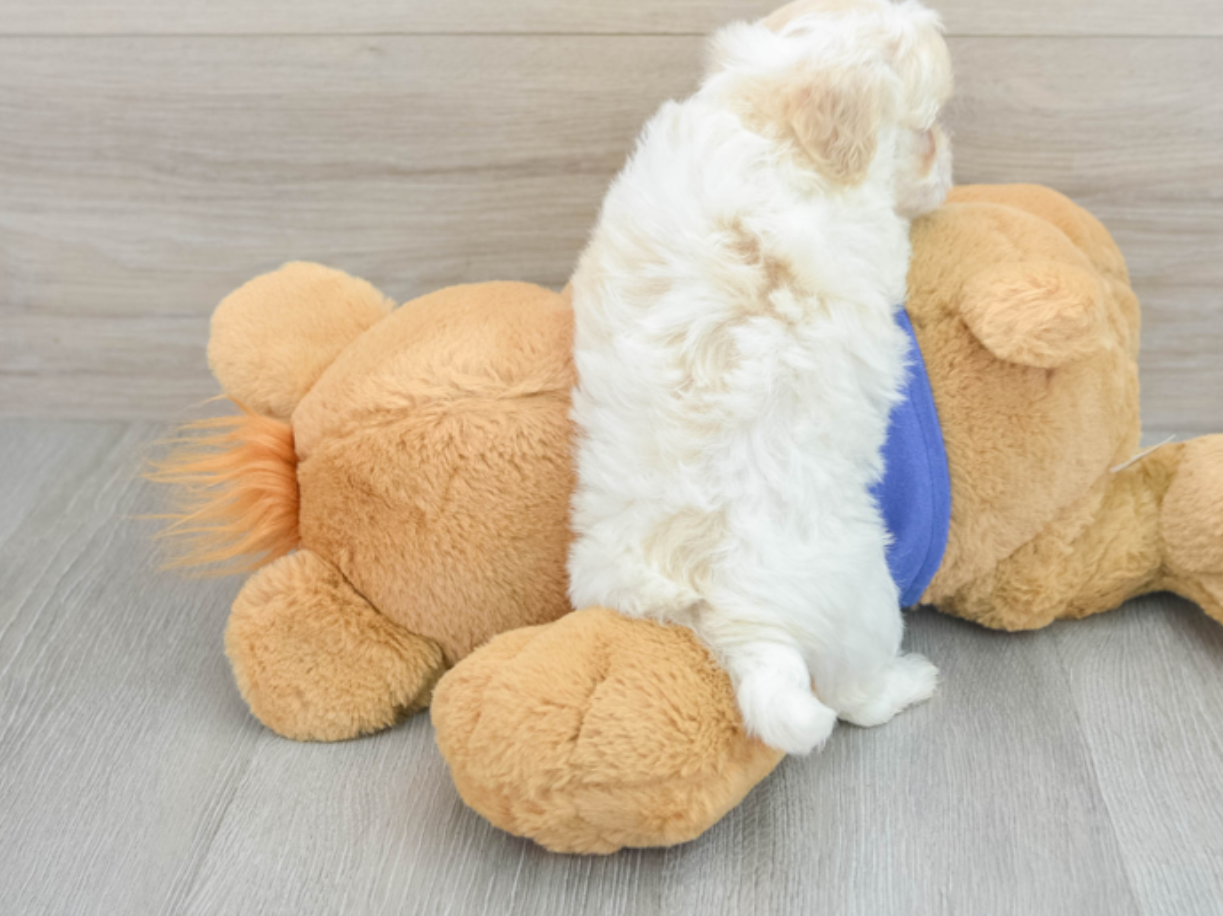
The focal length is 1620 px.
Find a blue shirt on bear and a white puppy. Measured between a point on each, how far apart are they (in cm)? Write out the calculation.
Blue shirt on bear: at (915, 480), depth ≈ 61.2 cm
White puppy: at (762, 361), depth ≈ 56.9 cm
Offset in the image plane ≈ 7.3 cm
Depth offset = 61.2 − 56.9 = 4.3 cm
Total distance = √(offset in the image plane² + depth offset²) = √(7.3² + 4.3²) = 8.5 cm
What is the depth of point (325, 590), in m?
0.624
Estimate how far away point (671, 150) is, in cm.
59.5
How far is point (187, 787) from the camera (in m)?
0.619
